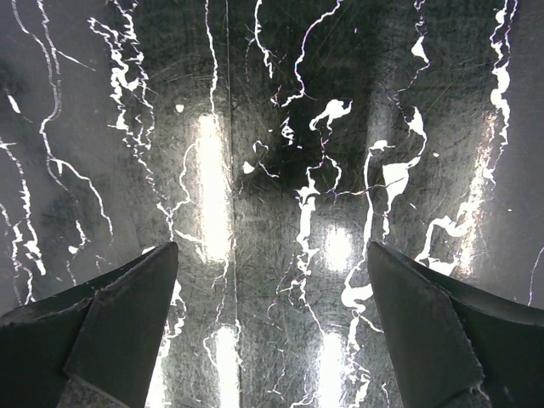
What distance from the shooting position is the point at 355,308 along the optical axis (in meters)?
0.207

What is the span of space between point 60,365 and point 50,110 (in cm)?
17.4

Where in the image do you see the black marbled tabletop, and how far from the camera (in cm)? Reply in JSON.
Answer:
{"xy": [272, 127], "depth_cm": 17.6}

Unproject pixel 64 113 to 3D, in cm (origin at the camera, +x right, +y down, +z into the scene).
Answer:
(-12.2, -5.4, 19.0)

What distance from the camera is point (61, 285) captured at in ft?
0.770

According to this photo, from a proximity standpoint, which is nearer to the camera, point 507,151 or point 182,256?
point 507,151

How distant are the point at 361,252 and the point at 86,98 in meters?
0.180

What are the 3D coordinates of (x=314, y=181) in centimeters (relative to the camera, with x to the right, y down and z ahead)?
(2.2, -1.4, 18.3)

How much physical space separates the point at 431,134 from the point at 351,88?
0.046 m

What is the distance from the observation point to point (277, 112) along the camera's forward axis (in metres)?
0.173

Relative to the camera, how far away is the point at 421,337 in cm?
9.6

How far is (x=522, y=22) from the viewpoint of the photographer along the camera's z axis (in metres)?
0.145

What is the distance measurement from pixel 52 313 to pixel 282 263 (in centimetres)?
14.0

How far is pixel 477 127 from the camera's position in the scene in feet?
0.531

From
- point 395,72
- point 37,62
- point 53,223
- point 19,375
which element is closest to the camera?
point 19,375

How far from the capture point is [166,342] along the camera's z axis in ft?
0.784

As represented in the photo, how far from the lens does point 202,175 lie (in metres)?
0.191

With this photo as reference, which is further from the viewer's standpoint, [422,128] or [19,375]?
[422,128]
